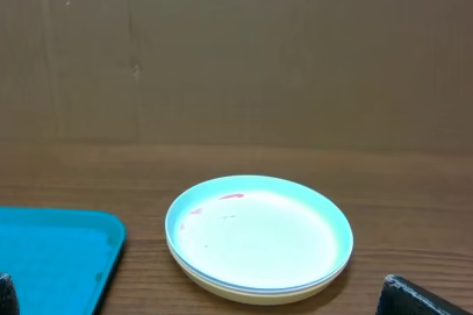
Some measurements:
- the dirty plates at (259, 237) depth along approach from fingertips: 25 centimetres
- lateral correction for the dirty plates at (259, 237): right
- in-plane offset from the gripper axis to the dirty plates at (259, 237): right by 7 centimetres / down by 17 centimetres
